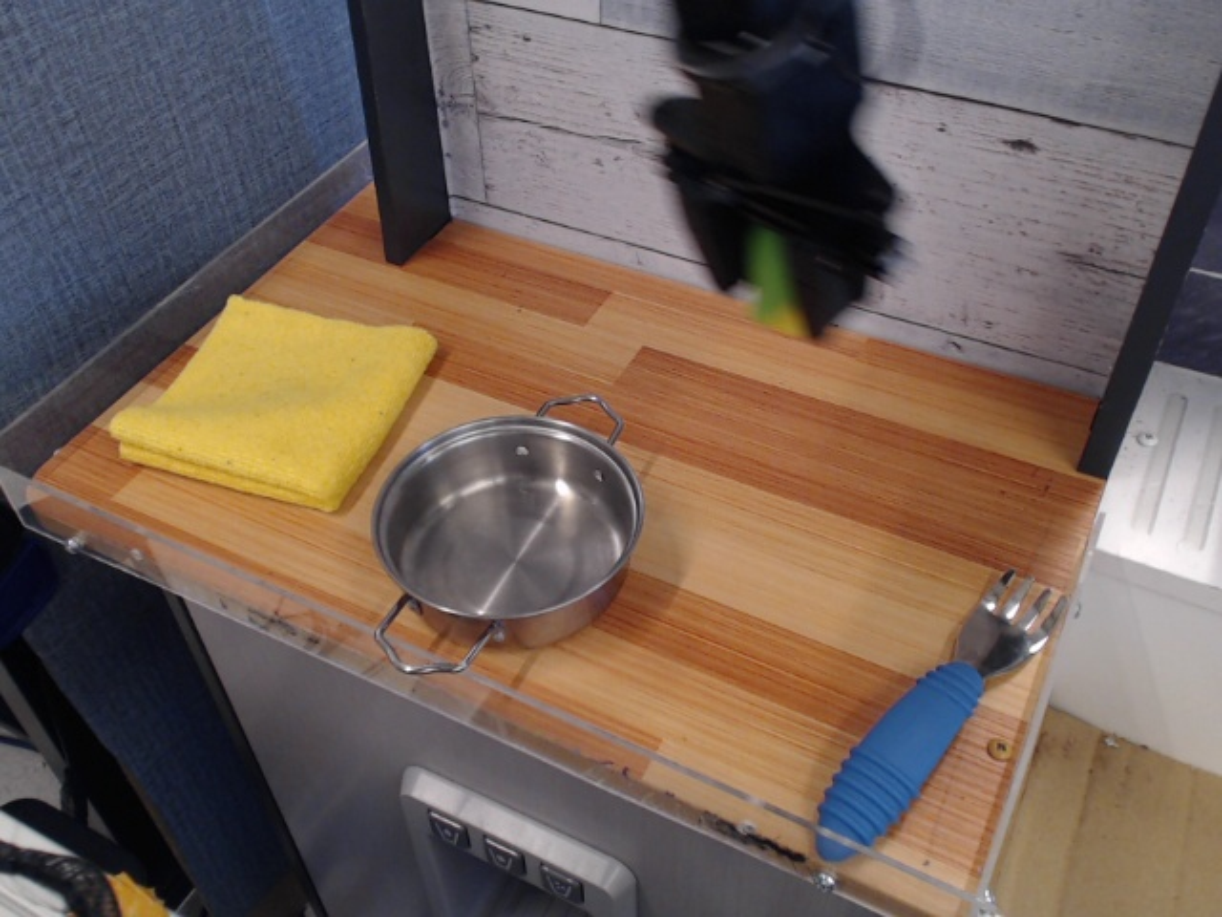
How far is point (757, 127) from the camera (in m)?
0.348
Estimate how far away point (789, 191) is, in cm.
36.2
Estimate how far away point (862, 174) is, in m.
0.358
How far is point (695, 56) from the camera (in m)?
0.339
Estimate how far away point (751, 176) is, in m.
0.370
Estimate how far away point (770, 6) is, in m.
0.321
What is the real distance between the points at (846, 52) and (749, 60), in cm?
4.3
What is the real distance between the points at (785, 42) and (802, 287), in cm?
8.5
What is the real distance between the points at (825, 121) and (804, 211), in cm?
2.9
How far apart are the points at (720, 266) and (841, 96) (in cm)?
8.0
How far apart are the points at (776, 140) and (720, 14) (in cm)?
4.5
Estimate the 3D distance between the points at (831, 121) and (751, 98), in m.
0.041
